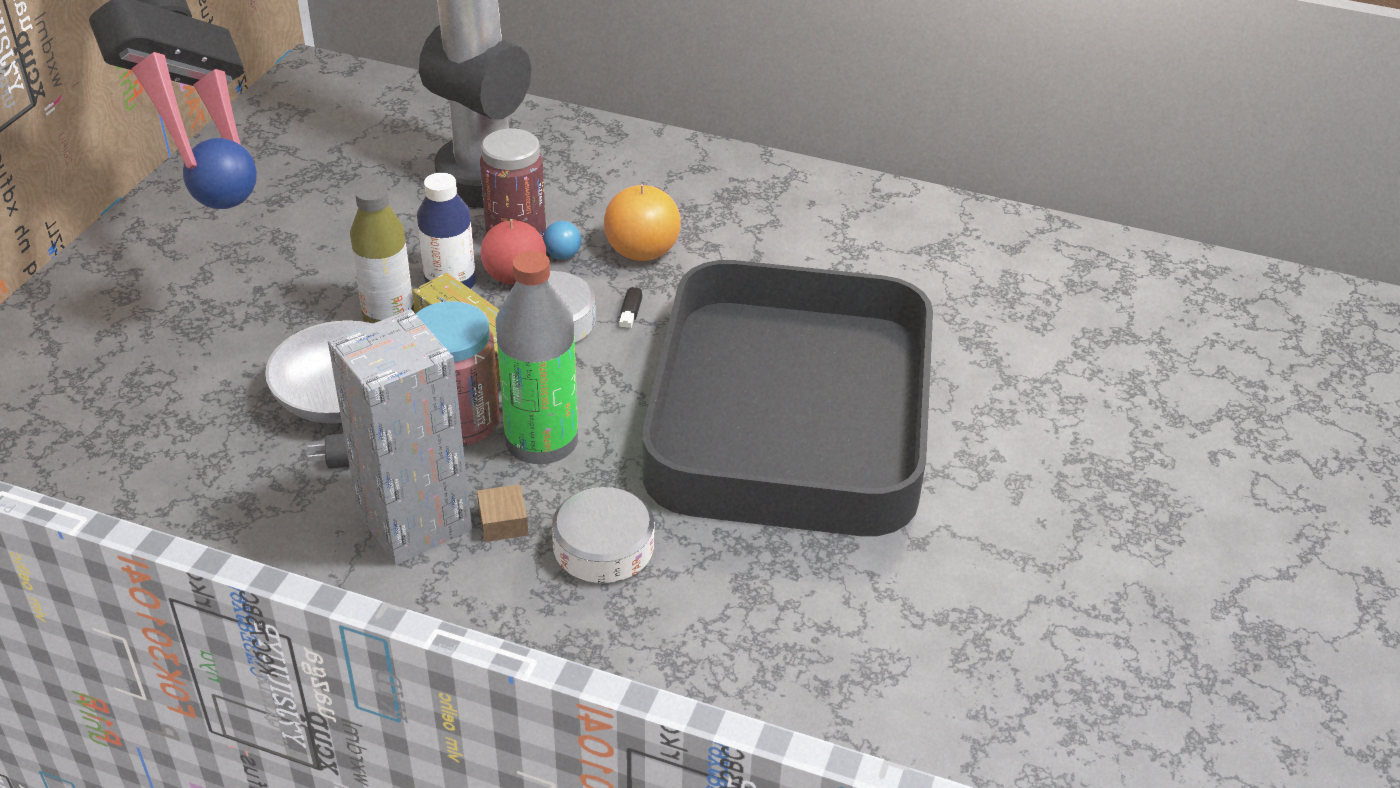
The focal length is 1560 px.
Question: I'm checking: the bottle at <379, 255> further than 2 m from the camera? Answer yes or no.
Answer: no

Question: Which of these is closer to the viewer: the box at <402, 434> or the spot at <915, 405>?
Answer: box at <402, 434>

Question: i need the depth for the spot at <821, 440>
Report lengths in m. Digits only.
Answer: 1.42

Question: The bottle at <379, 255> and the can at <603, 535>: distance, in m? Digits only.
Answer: 0.38

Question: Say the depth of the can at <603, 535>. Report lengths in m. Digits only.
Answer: 1.28

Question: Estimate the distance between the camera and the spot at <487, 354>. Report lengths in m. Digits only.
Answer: 1.36

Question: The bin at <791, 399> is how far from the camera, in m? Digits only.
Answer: 1.46

